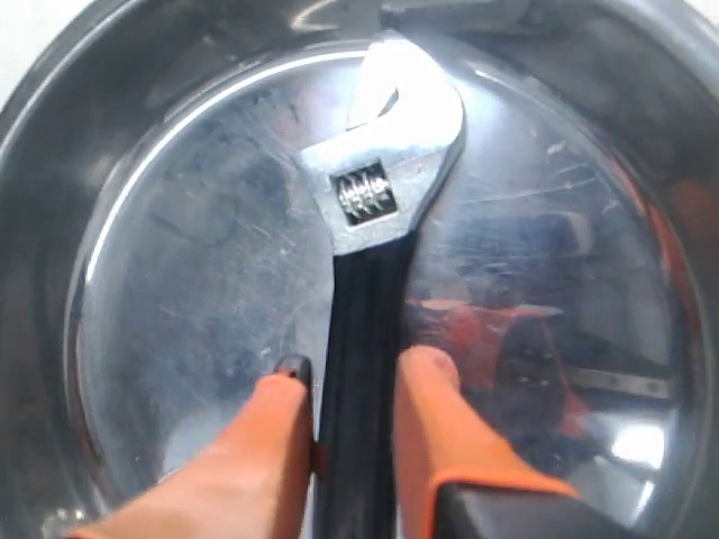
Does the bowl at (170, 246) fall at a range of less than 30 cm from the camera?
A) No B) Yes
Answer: B
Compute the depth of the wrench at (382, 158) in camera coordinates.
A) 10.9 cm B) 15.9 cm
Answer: B
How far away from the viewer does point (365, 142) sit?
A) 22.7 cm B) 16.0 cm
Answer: B
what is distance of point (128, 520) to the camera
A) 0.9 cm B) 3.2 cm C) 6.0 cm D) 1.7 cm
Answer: C
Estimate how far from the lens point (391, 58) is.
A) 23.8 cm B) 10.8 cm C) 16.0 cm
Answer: C
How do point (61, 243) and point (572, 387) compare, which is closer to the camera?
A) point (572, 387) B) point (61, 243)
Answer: A
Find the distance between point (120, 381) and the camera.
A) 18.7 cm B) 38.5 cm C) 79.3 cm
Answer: A
